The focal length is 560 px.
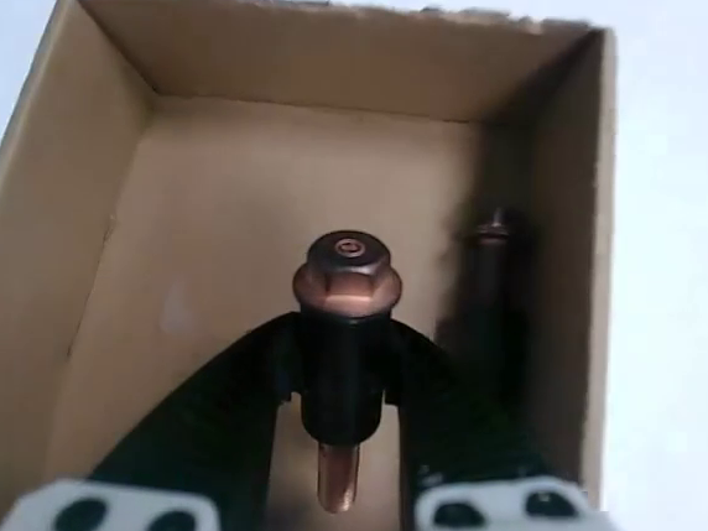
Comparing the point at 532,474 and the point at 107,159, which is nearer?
the point at 532,474

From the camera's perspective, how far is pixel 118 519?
0.073m

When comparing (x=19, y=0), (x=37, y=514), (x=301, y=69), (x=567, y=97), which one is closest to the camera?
(x=37, y=514)

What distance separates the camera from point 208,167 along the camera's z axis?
20.2 centimetres

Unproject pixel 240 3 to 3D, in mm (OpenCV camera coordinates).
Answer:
(-33, -76, 161)

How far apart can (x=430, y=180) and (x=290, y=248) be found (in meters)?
0.053

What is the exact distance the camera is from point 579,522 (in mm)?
74

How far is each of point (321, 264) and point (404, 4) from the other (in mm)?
143

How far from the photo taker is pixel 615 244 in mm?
179

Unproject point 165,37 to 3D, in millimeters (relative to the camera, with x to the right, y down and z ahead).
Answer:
(-62, -74, 183)

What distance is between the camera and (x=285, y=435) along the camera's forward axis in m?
0.171

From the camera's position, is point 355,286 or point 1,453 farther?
point 1,453

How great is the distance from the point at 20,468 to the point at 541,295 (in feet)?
0.528

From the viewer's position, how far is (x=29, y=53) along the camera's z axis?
9.02 inches

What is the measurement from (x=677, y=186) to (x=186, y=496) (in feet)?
0.578

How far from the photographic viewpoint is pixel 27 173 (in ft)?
0.528

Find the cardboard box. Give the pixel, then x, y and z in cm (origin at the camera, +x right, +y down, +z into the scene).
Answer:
(265,43), at (-2.8, -7.0, 17.6)

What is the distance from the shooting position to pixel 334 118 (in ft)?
0.663
